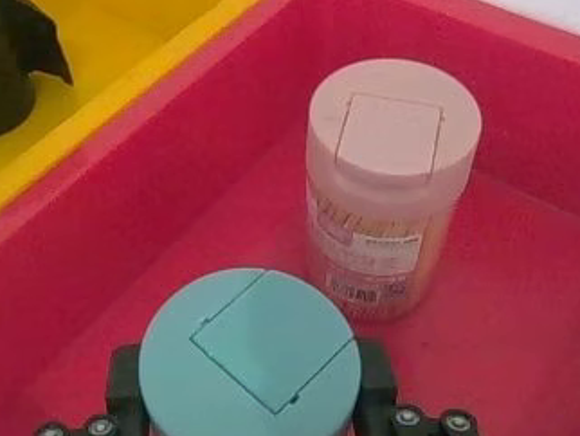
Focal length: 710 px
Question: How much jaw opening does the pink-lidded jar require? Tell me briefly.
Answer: 4.3 centimetres wide.

